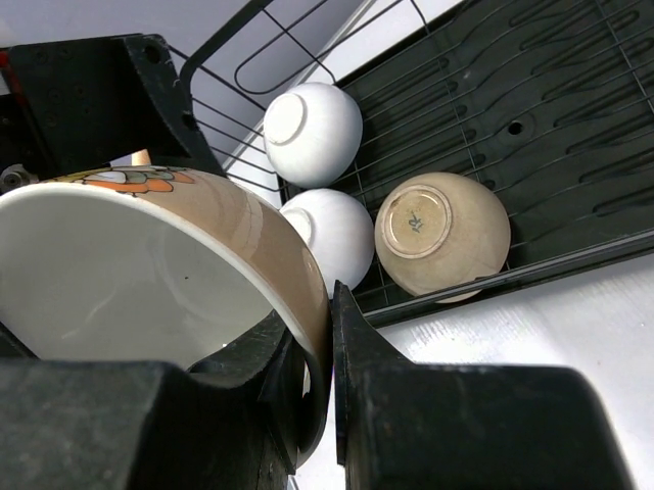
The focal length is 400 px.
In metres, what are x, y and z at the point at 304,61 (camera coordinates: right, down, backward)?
(-0.040, -0.228, -0.505)

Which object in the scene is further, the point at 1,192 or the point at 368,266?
the point at 368,266

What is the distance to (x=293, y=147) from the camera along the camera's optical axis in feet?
1.365

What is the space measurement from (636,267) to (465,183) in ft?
0.534

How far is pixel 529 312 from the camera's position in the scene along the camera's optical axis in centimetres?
37.0

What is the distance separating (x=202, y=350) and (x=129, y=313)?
0.107ft

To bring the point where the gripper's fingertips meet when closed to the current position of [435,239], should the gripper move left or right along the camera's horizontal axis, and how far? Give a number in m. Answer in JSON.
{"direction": "right", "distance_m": 0.082}

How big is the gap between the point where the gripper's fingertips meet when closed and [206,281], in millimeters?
46

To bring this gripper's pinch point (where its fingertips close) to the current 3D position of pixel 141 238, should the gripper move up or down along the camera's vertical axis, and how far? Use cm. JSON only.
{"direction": "up", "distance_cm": 2.0}

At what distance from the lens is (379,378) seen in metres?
0.033

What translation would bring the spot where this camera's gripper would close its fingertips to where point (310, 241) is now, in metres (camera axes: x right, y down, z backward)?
(-0.018, -0.019, -0.224)

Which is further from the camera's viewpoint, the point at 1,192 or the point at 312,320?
the point at 1,192

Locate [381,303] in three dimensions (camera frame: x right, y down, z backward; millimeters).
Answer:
(48, 64, -421)

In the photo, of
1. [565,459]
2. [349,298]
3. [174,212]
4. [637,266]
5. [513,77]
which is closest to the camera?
[565,459]

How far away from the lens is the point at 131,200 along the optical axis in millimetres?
89

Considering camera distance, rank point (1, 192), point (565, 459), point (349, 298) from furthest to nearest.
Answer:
1. point (1, 192)
2. point (349, 298)
3. point (565, 459)

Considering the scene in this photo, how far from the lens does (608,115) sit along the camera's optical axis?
338 millimetres

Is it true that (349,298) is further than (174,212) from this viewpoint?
Yes

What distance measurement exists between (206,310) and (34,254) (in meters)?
0.062

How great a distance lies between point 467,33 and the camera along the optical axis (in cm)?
42.0

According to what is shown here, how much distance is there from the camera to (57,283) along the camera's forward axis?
0.134 meters

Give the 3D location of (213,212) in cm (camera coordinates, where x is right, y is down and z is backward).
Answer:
(-3.0, -0.7, -9.9)

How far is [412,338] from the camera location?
1.412 ft

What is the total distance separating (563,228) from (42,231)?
36.2 centimetres

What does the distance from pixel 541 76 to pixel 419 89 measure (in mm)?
122

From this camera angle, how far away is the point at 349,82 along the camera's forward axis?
0.494 meters

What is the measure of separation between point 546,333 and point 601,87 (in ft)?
0.725
